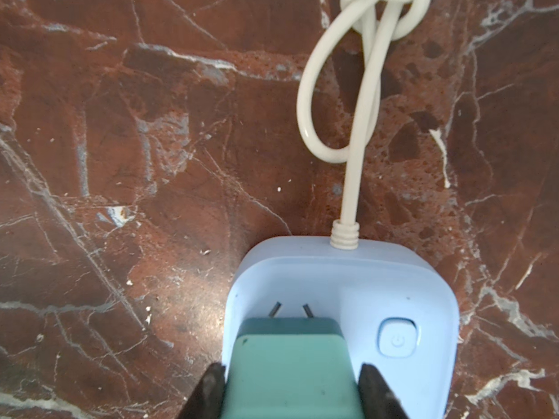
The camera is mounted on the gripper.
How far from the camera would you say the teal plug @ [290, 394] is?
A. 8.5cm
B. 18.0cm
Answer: A
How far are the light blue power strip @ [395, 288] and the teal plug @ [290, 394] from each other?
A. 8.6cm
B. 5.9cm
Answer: B
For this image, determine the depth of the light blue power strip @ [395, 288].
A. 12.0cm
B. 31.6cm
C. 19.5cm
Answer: A
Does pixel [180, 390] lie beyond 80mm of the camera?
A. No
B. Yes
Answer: B
